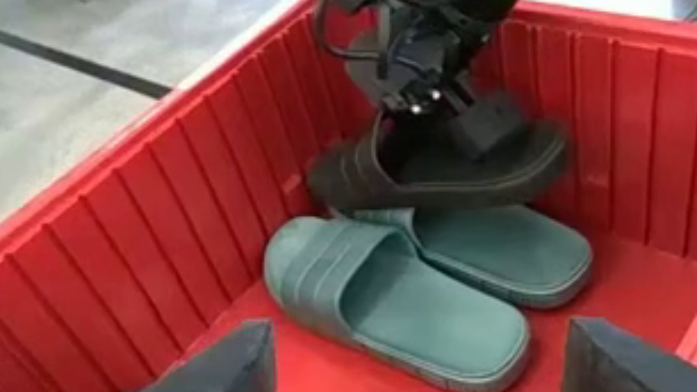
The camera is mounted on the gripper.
What depth would a depth sensor at the camera report for the black slide near (454, 156)? [centimetres] Leave out the unit.
=> 60.2
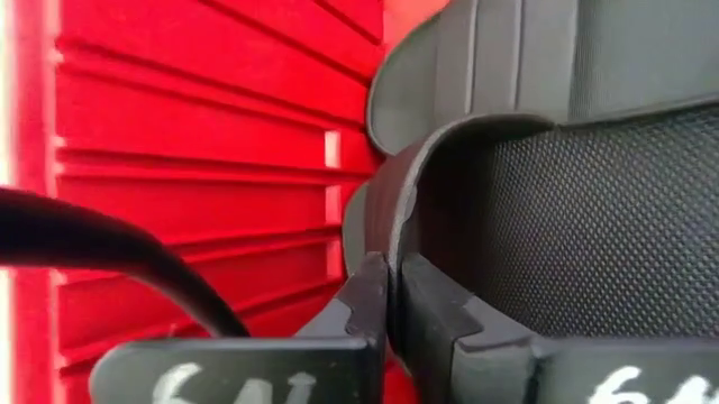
What depth would a depth sensor at the camera report for pixel (433, 357)? [centimetres] Leave out the unit.
=> 7.0
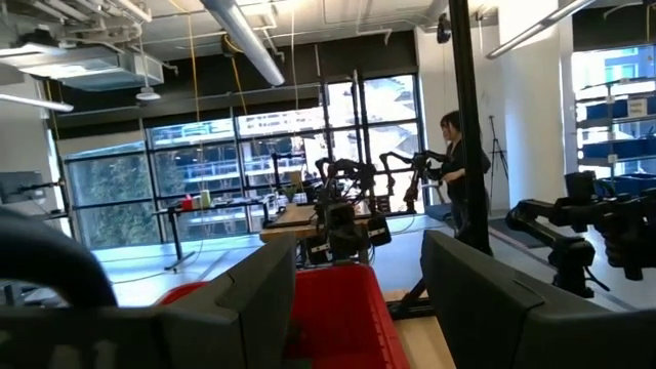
What depth would a depth sensor at the camera report for the bin near (338, 306)? [centimetres] Leave out the unit.
=> 72.6
